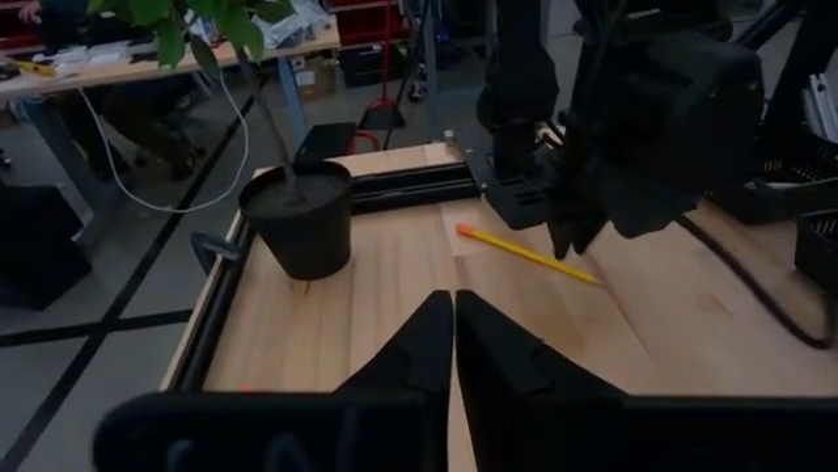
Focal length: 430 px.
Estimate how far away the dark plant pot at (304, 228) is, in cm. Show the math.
True span ≈ 10.4 cm
Edge pixels: (246, 220), (350, 220)
Apparent span = 350 − 246 = 104 px
Depth = focal length × true span ÷ apparent span = 430 × 10.4 ÷ 104 = 43.0 cm
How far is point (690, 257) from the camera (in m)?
0.444
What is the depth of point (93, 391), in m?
1.420
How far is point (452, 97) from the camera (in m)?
2.654
